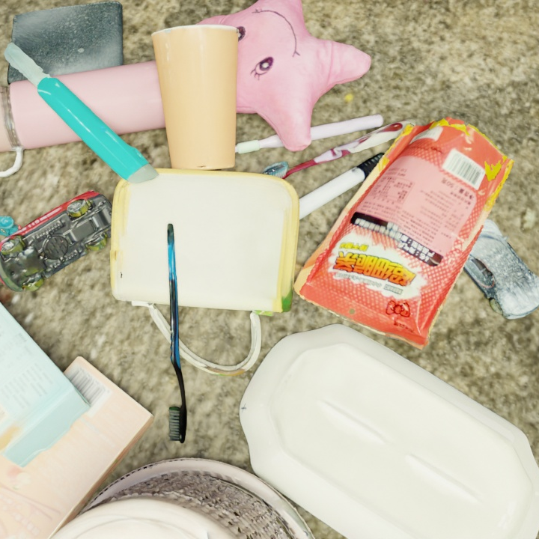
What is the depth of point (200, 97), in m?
0.587
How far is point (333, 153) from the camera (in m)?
0.656
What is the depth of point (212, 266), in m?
0.589
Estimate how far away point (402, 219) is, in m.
0.592
